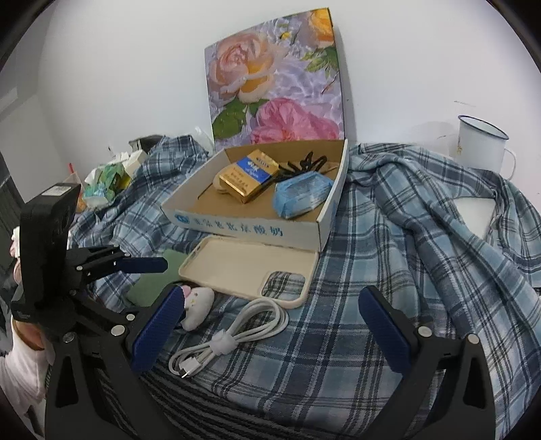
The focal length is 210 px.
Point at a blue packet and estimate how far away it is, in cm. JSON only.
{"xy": [299, 194], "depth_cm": 22.8}
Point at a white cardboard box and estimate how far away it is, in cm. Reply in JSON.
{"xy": [308, 231], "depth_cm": 17.8}
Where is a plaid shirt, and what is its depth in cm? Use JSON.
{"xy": [322, 378], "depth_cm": 11.8}
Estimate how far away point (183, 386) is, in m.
0.121
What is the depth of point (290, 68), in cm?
28.6
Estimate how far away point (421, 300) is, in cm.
12.2
